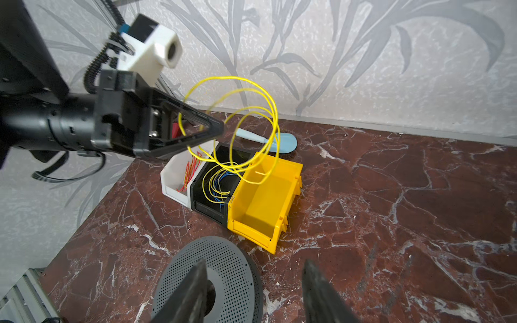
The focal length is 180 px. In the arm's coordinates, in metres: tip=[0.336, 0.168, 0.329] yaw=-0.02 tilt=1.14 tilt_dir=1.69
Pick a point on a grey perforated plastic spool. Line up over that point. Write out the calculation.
Grey perforated plastic spool: pixel (229, 268)
Where the gripper would land: (299, 298)
Error right in the image: about -0.117 m
Error up in the image: about 0.044 m
Image right, in the arm's axes = (cos(yaw), sin(yaw)) = (cos(-0.02), sin(-0.02)) = (1.000, -0.020)
Image up, in the arm's axes = (-sin(yaw), cos(yaw)) = (0.020, 1.000)
Move = error right * image right + error up * image up = -0.117 * (1.000, -0.020) + 0.044 * (0.020, 1.000) = (-0.116, 0.046) m
Goal = tip + move = (0.336, 0.168) + (-0.116, 0.046) = (0.220, 0.214) m
Length of the move = sqrt((-0.116)^2 + 0.046^2) = 0.125 m
Lined up before moving (within 0.02 m)? 0.125 >= 0.02, so no
